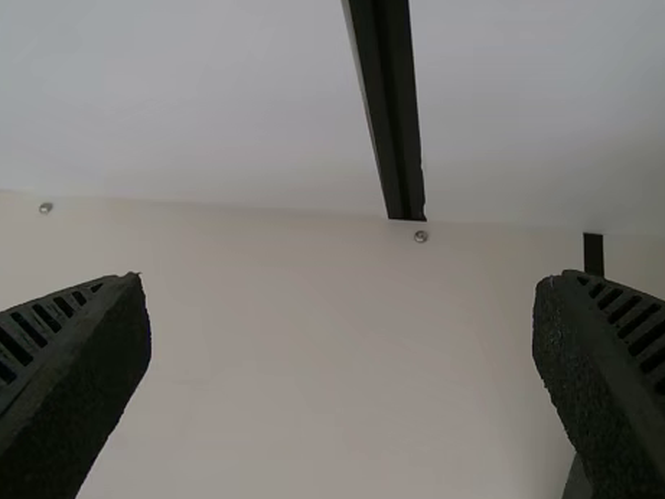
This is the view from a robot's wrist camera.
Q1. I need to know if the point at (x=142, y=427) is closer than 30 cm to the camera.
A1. nope

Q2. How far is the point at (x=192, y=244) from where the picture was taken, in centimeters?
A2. approximately 62.2 cm

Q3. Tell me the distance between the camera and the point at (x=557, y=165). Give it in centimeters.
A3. approximately 45.8 cm

